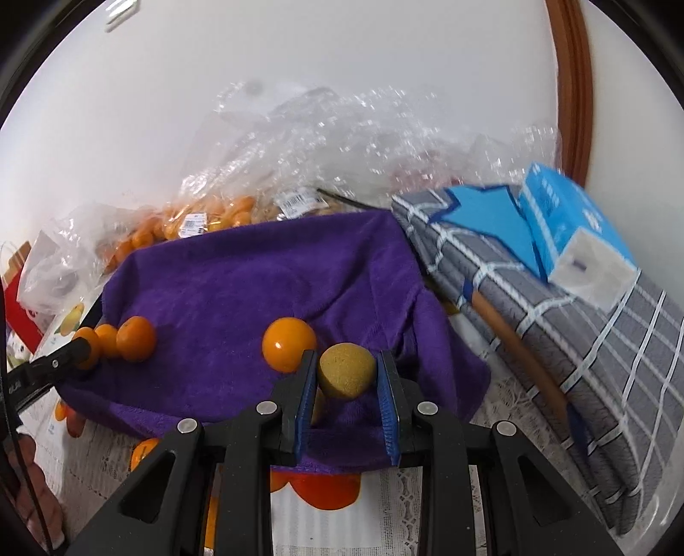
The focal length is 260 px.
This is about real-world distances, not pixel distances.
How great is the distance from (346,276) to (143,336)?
178 millimetres

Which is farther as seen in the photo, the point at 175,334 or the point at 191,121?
the point at 191,121

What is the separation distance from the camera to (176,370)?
0.163 meters

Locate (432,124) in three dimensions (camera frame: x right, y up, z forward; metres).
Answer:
(0.128, 0.248, 0.322)

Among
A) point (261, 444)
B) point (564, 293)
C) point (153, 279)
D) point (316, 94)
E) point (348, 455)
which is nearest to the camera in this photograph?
point (261, 444)

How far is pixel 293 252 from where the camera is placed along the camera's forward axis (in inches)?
10.03

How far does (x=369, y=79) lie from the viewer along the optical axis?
293mm

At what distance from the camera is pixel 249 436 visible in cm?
6.4

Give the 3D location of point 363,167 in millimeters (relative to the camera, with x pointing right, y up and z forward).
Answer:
(21, 162, 319)

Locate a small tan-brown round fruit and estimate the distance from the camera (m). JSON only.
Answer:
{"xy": [346, 370], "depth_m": 0.104}

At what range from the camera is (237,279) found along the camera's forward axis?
0.784 feet

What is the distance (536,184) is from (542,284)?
13.2cm

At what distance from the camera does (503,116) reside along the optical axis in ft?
1.026

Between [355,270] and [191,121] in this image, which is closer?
[355,270]

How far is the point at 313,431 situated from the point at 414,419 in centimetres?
4.8

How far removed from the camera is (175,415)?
136 millimetres

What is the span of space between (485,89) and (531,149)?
13.5cm

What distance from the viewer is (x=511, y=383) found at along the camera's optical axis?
0.137m
